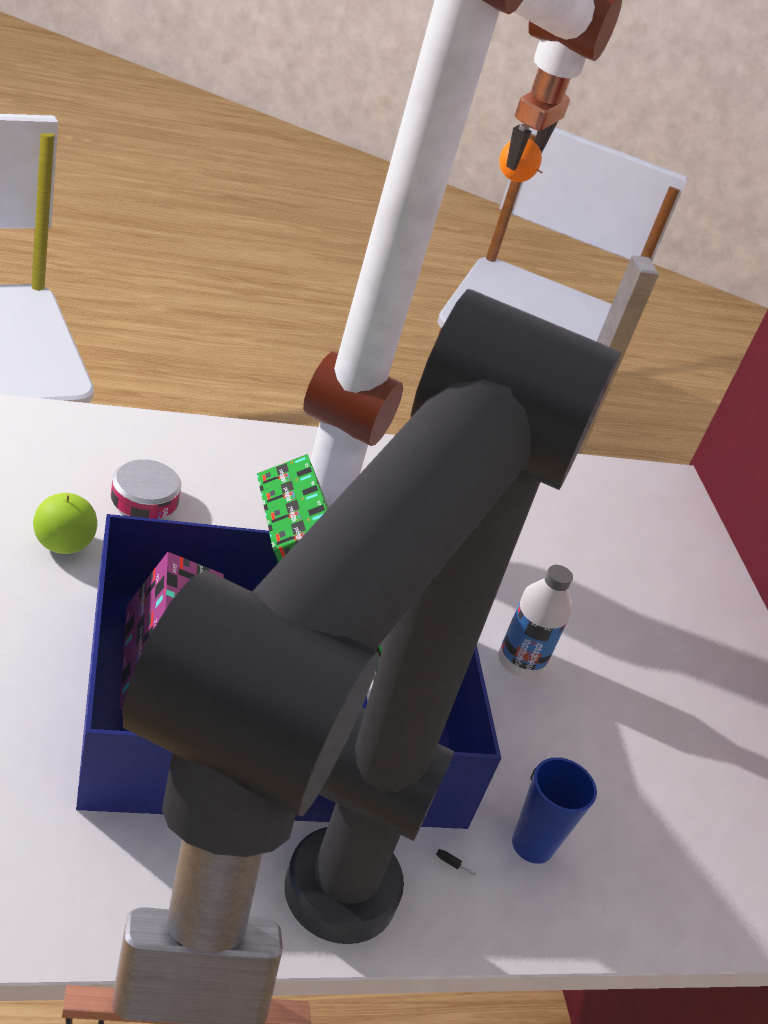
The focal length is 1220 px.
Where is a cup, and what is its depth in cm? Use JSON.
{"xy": [547, 818], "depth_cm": 120.4}
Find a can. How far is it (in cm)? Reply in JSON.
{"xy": [145, 489], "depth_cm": 150.4}
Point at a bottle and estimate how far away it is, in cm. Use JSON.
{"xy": [537, 624], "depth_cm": 140.6}
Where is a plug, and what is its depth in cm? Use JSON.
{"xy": [453, 861], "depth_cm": 122.9}
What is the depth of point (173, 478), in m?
1.531
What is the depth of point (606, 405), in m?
3.740
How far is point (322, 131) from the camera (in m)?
4.740
